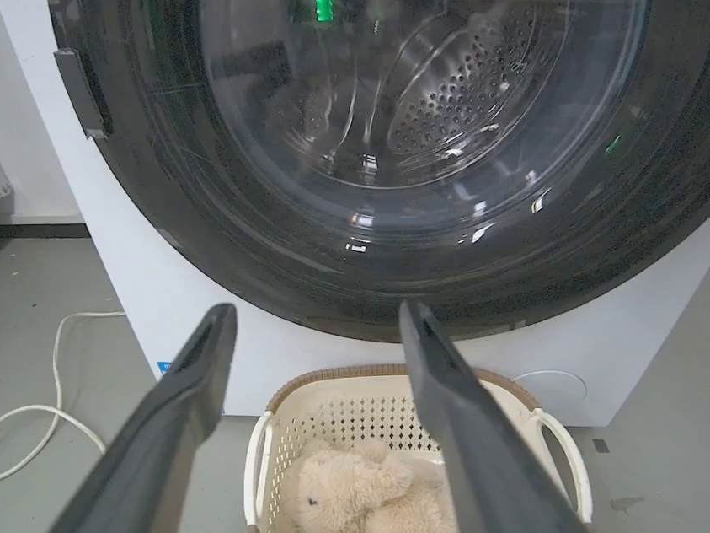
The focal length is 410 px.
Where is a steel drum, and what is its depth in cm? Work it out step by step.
Location: (458, 115)
Edge pixels: (274, 94), (538, 94)
Span in pixels = 538 - 274 = 264 px
Real span ≈ 22.1 cm
Distance from the camera = focal length * real span / span in pixels = 410 * 22.1 / 264 = 34.3 cm
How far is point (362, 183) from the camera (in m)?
0.394
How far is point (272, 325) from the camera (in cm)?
45.9
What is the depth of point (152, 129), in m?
0.313
